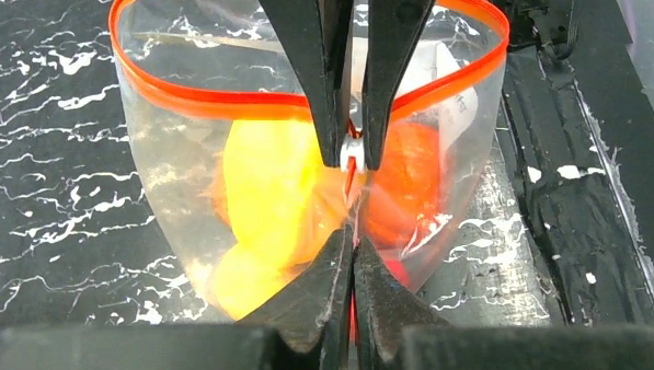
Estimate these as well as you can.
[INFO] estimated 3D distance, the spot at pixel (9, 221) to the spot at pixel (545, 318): 483mm
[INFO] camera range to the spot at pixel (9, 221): 465mm
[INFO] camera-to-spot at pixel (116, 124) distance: 485mm
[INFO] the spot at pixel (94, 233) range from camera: 442mm
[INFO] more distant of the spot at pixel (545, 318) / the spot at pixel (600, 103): The spot at pixel (600, 103)
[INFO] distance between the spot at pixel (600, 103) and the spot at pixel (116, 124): 456mm
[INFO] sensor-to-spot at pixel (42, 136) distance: 497mm
